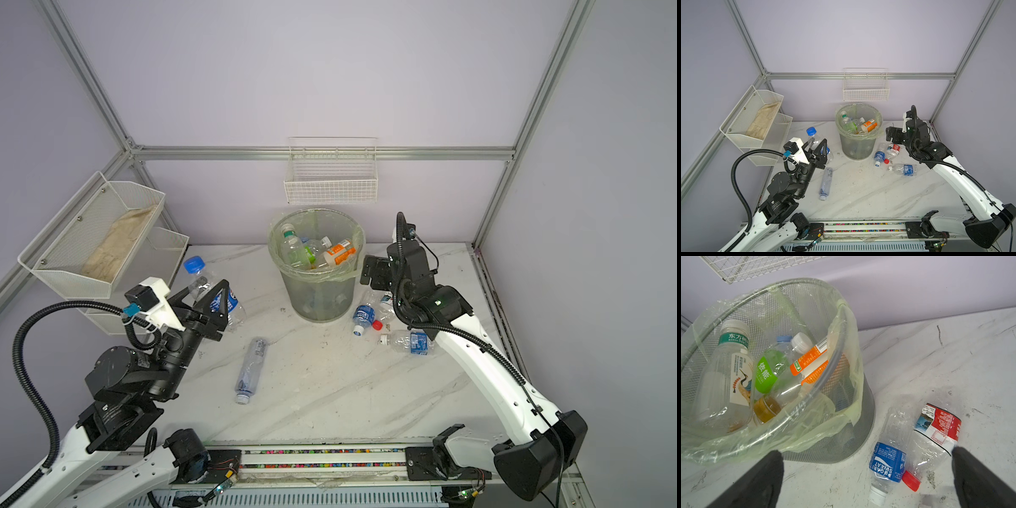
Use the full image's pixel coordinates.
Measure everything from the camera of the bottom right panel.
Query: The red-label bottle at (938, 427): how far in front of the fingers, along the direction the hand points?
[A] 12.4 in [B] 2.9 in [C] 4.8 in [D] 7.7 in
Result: [D]
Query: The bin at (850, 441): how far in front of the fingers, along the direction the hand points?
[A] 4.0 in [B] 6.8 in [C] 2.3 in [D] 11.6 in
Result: [B]
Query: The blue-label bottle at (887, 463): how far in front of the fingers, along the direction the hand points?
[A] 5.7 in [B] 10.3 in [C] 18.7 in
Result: [A]
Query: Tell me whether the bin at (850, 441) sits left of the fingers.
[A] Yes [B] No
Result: [A]
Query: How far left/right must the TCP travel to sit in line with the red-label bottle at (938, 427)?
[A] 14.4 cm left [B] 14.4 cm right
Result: [B]
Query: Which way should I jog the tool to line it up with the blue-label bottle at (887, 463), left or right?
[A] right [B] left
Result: [A]
